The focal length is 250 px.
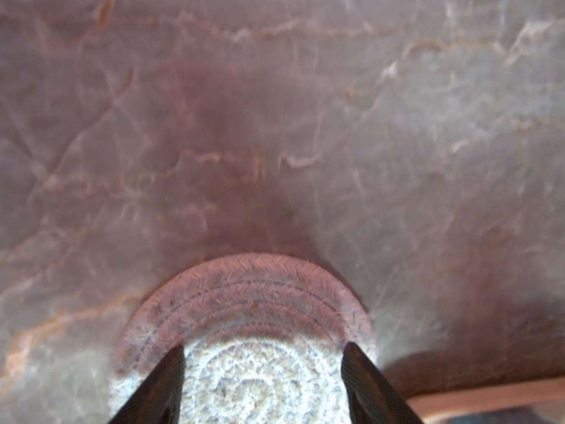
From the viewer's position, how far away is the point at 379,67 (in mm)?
90

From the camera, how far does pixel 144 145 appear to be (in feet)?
0.272

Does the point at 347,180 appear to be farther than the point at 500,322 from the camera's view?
No

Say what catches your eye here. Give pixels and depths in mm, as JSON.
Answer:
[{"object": "pale spiral coaster", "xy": [258, 379], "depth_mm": 99}]

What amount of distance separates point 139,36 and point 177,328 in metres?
0.094

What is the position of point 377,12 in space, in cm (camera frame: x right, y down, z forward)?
(3.1, -6.2, 8.7)

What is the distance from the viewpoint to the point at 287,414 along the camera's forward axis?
0.105m

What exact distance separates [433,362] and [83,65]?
0.174 m

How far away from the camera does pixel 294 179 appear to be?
9.3cm

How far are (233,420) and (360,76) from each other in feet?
0.433

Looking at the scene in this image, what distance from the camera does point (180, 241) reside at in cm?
9.1

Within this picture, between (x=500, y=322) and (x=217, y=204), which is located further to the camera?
(x=500, y=322)

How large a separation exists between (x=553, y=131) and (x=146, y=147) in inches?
5.97

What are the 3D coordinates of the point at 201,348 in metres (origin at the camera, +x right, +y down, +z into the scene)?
(-0.031, 0.048, 0.093)

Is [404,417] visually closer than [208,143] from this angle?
Yes

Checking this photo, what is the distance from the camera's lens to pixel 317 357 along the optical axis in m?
0.101

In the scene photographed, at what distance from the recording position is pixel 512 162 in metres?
0.105

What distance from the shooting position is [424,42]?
91mm
